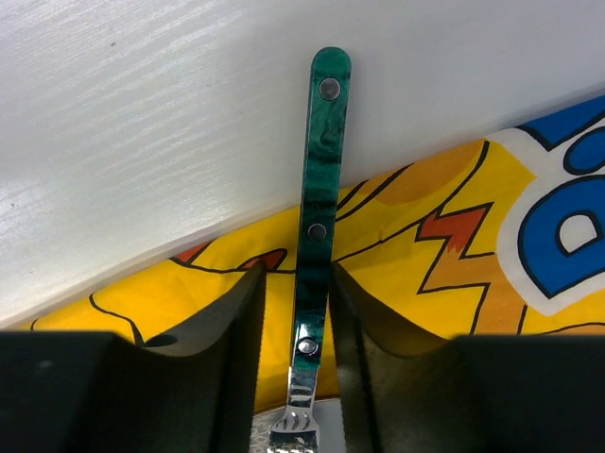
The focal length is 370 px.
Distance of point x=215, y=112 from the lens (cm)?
roughly 12.1 cm
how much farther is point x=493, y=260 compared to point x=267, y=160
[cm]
roughly 2.0 cm
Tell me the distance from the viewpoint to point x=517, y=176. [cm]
roughly 13.0 cm
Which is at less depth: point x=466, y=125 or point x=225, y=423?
point x=225, y=423
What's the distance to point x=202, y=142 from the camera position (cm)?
roughly 12.5 cm
